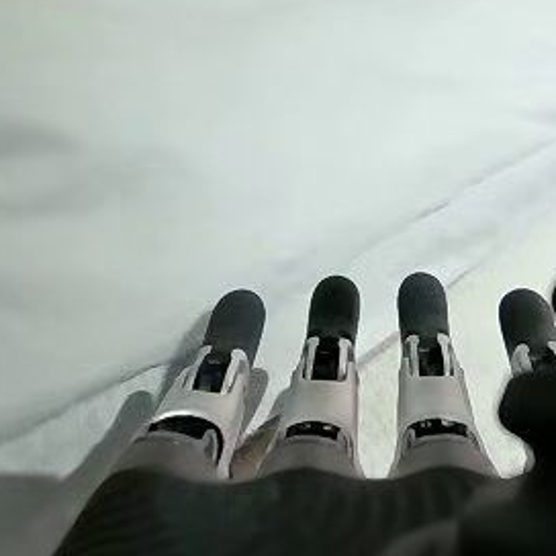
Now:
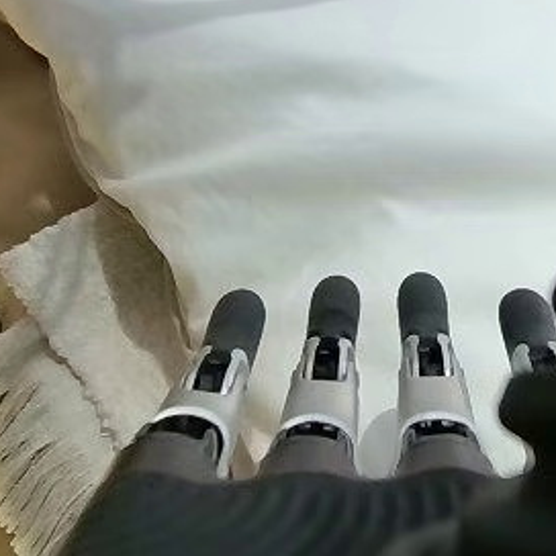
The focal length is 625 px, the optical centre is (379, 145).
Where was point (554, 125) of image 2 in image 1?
out of view
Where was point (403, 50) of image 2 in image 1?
out of view
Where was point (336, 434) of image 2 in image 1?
on the gripper
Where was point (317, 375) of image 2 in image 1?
on the gripper
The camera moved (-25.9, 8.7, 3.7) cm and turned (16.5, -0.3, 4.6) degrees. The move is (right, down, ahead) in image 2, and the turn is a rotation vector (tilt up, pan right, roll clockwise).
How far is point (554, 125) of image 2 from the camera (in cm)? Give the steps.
Same point in image 1: out of view, so can't triangulate
Depth: about 25.3 cm
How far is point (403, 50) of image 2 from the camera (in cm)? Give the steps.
Same point in image 1: out of view, so can't triangulate
Depth: about 27.4 cm
